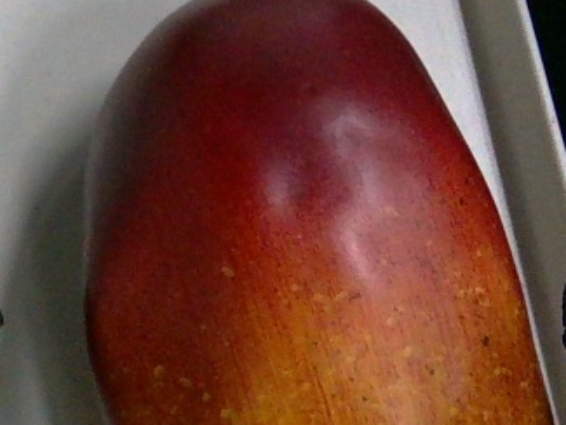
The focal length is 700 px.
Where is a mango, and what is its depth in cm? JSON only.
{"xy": [321, 276], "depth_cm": 7.5}
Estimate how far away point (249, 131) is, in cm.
8.2
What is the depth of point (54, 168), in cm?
13.1
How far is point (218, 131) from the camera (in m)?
0.08
